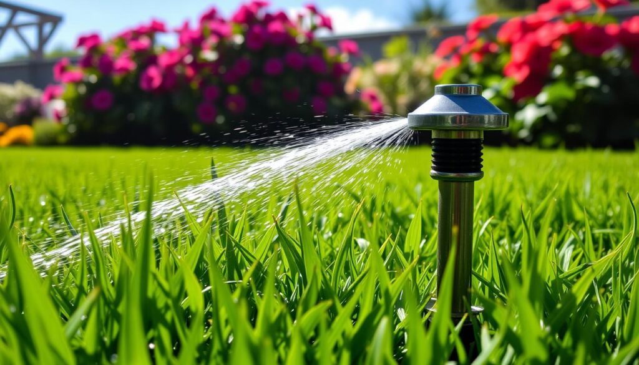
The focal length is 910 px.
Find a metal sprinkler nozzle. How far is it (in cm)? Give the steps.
Location: (456, 175)
Endpoints: (456, 84), (456, 316)
Size in pixels = 316 - 84 = 232 px
Actual size ~ 12.1 cm
Distance from the camera = focal length * actual size / size in pixels = 910 * 12.1 / 232 = 47.5 cm
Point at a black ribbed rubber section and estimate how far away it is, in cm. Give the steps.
Location: (457, 155)
Endpoints: (432, 155), (482, 155)
Size in pixels = 482 - 432 = 50 px
Actual size ~ 2.6 cm
Distance from the camera = focal length * actual size / size in pixels = 910 * 2.6 / 50 = 47.3 cm
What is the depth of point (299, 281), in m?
0.526
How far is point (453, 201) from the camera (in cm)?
48.4
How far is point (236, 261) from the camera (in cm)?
55.3
